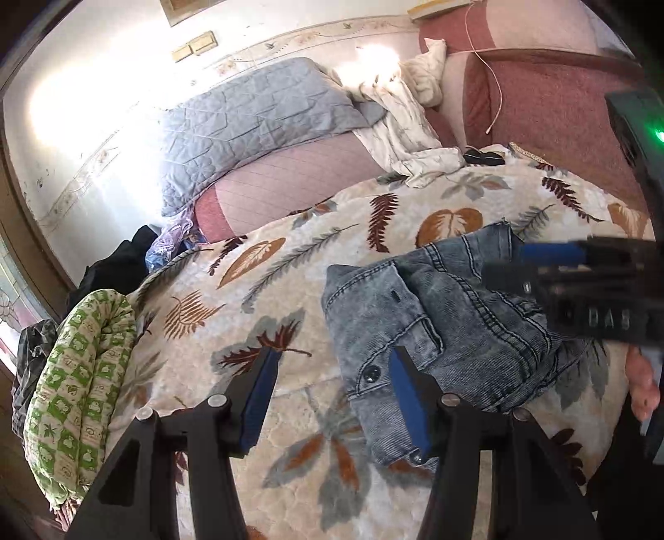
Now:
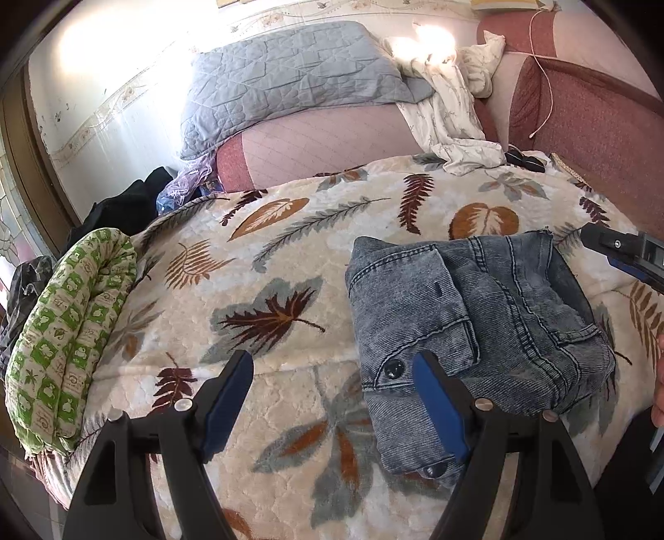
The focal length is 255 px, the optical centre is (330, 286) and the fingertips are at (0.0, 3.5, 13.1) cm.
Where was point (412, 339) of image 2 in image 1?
[382, 345]
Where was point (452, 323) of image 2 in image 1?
[413, 323]
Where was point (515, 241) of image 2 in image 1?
[471, 239]
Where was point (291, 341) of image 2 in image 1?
[282, 369]
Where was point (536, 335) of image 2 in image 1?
[499, 313]
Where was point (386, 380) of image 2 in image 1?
[366, 385]
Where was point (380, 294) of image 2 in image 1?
[348, 312]
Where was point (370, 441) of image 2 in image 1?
[363, 445]
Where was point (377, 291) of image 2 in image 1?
[346, 311]
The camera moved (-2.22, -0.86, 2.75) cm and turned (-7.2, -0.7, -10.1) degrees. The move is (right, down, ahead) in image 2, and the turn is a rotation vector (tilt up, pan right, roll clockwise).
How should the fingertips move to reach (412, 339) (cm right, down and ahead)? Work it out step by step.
In image 1: (382, 345)
Lens distortion: too large to triangulate
Depth by eye ≈ 17.4 cm
Right of the camera ≈ 5.9 cm
Down from the camera ≈ 3.8 cm
Offset = (right, down, depth) - fingertips = (5.9, 3.8, 17.4) - (0.0, 3.5, 13.1) = (5.9, 0.3, 4.3) cm
Between the fingers? no
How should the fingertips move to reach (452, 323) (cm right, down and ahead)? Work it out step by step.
In image 1: (413, 323)
Lens distortion: too large to triangulate
Depth by eye ≈ 15.9 cm
Right of the camera ≈ 8.3 cm
Down from the camera ≈ 2.5 cm
Offset = (right, down, depth) - fingertips = (8.3, 2.5, 15.9) - (0.0, 3.5, 13.1) = (8.3, -1.0, 2.8) cm
Between the fingers? no
